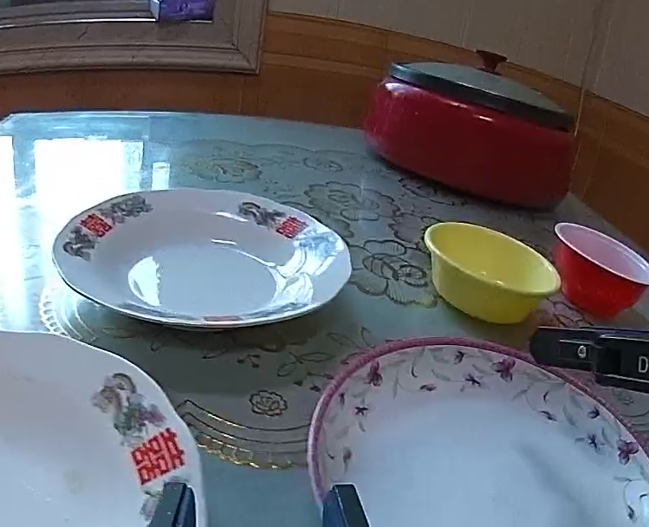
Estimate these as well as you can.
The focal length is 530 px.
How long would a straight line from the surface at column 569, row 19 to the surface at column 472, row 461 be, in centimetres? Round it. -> Looks like 185 cm.
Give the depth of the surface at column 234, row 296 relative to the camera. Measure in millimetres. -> Looks like 371 mm.
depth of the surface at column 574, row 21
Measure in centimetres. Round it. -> Looks like 161 cm.
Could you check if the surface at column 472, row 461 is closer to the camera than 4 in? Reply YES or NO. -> NO
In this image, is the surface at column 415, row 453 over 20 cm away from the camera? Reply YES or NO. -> YES
